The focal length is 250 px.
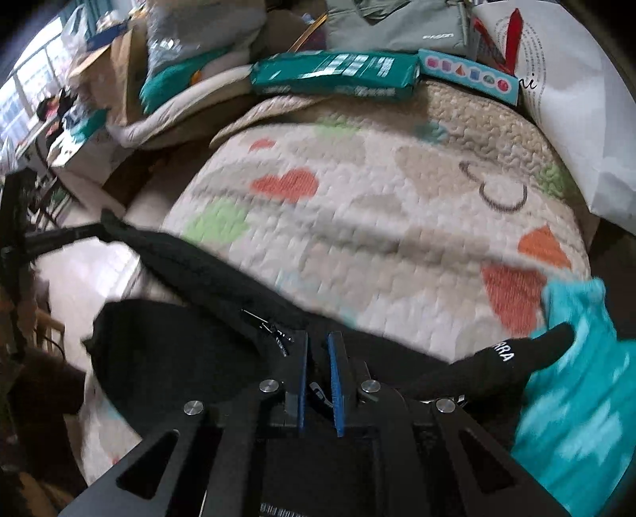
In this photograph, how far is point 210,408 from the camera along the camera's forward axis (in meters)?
0.067

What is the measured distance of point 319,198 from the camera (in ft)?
0.957

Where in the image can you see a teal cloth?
(580, 377)

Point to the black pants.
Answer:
(190, 341)

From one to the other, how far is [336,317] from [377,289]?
5.0 centimetres

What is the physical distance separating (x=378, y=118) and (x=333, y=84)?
0.100 m

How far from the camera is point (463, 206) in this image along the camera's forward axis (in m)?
0.261

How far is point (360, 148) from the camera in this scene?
33.4cm

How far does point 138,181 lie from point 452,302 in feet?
4.386

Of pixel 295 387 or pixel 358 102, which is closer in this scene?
pixel 295 387

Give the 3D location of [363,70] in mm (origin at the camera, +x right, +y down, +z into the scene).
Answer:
(84, -343, 302)

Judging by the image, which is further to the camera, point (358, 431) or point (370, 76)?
point (370, 76)

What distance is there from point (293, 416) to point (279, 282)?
20.1cm

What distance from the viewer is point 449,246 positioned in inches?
8.85

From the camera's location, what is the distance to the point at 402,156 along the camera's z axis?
0.314 m

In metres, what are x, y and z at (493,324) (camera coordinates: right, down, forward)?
(0.185, 0.053, 0.200)

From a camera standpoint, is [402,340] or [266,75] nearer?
[402,340]

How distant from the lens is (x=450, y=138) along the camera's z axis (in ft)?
1.054

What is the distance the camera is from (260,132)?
400 millimetres
